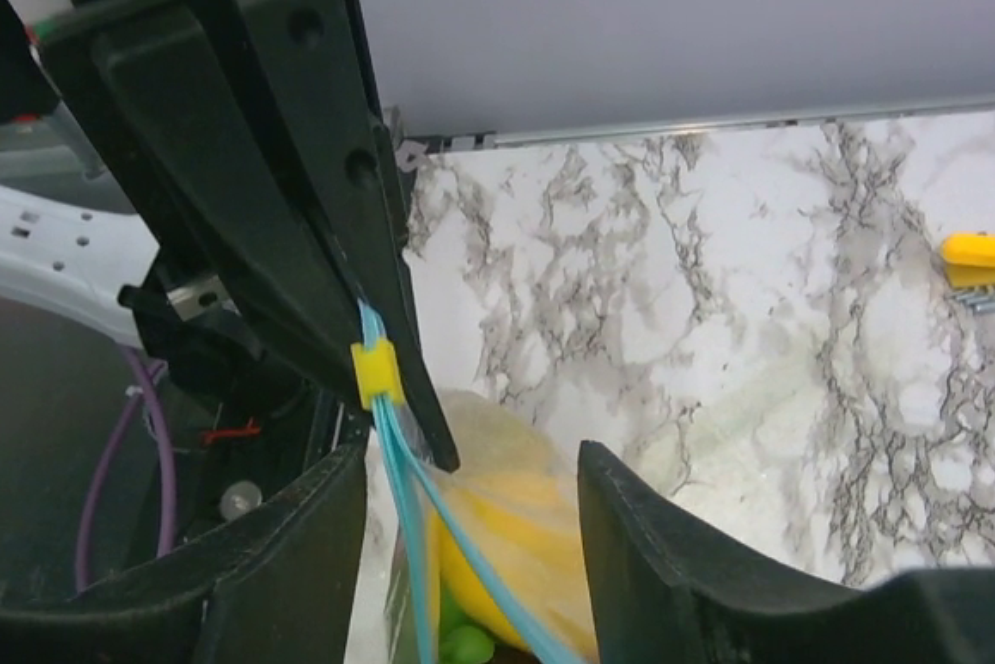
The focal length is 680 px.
how far do I still have to push forward to be even with the yellow slider @ x=971, y=252
Answer in a sentence.
=> Measured along the approach axis, the fingertips are short of the yellow slider @ x=971, y=252 by 24.4 cm.
By how much, and which way, is the yellow slider @ x=971, y=252 off to the side of the gripper? Answer in a sentence.
=> Measured left/right from the fingertips, the yellow slider @ x=971, y=252 sits 30.7 cm to the right.
